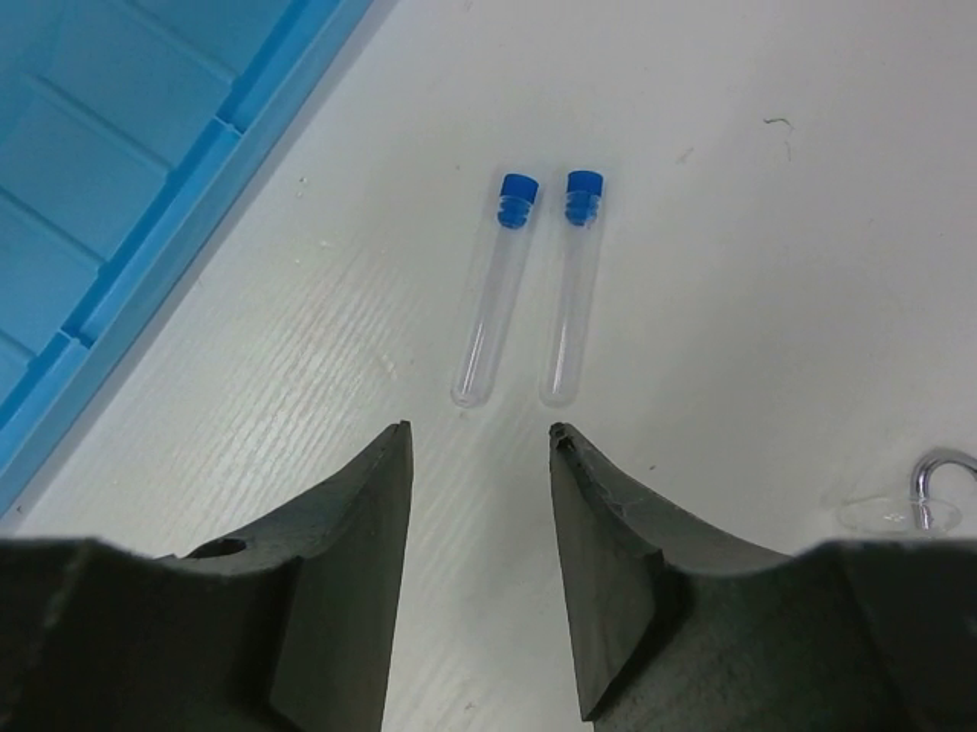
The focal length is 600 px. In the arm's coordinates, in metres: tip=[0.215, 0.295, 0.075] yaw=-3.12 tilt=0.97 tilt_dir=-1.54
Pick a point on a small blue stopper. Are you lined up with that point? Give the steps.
Small blue stopper: at (516, 197)
Where the gripper would land, going straight down: (485, 429)
Gap right in the image ≈ 0.012 m
Gap up in the image ≈ 0.082 m
Image right, in the arm's axes = (cos(yaw), sin(yaw)) = (cos(-3.12), sin(-3.12)) = (-1.000, -0.022)
Image up, in the arm's axes = (-sin(yaw), cos(yaw)) = (0.022, -1.000)
Move = gap right · image right + gap up · image up = 0.012 · (-1.000, -0.022) + 0.082 · (0.022, -1.000) = (-0.010, -0.082) m
Target = tip + move = (0.215, 0.295) + (-0.010, -0.082) = (0.205, 0.213) m
Distance to move = √((-0.010)² + (-0.082)²) = 0.083 m
Lined up (within 0.02 m)? 0.083 ≥ 0.02, so no
